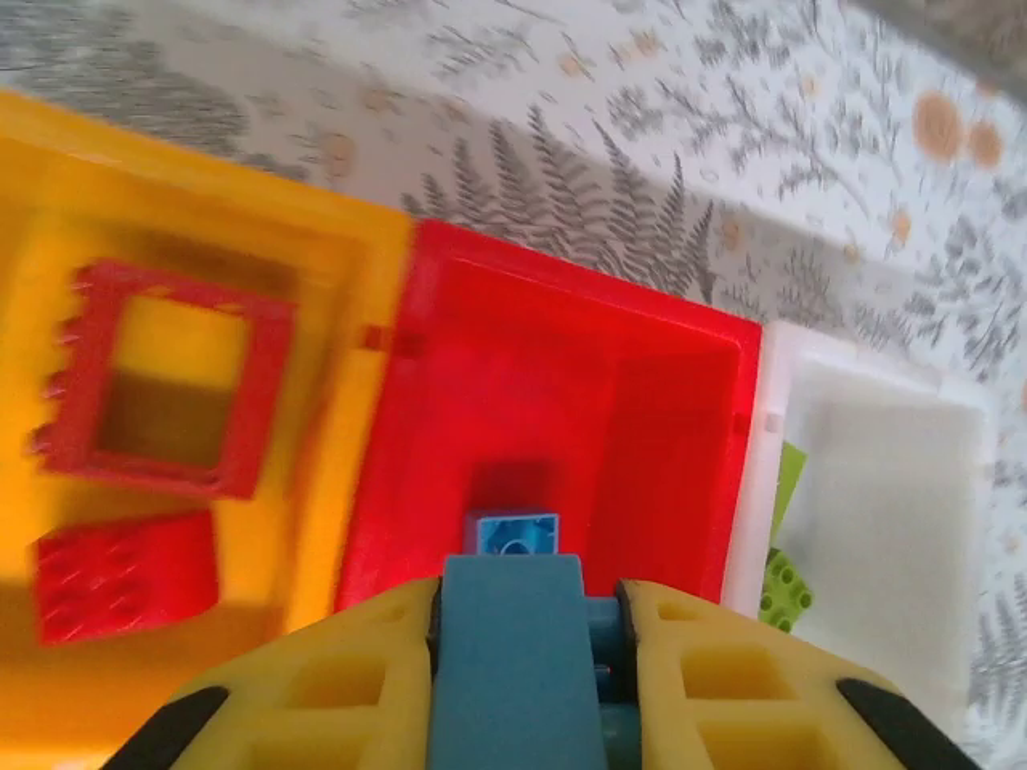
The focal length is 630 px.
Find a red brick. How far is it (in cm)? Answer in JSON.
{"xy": [125, 578], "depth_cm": 18.9}
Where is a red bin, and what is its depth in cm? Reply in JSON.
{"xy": [562, 369], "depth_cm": 26.3}
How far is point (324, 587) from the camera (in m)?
0.16
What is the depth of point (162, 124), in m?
0.21
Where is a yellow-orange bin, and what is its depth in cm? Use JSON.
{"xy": [345, 257], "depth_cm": 17.2}
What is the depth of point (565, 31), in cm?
27.0
